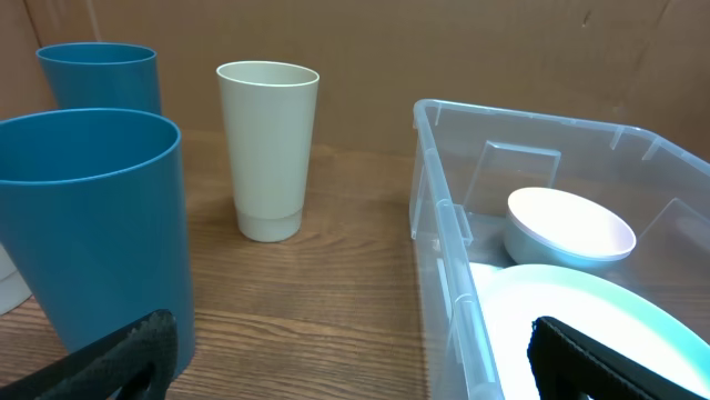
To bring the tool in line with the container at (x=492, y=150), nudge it right.
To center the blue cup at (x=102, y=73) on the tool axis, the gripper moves 21 centimeters left and 4 centimeters up.
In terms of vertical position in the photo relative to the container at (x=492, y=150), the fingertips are further down.
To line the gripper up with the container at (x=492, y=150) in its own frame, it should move 16 centimeters right and 6 centimeters down.
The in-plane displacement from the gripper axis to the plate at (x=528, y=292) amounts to 15 centimeters right and 14 centimeters down.
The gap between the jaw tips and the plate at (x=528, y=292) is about 28 centimeters.
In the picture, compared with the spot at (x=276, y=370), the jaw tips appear higher.
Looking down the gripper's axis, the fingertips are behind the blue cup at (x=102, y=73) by 24 centimeters.
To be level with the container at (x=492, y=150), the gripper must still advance 34 centimeters.
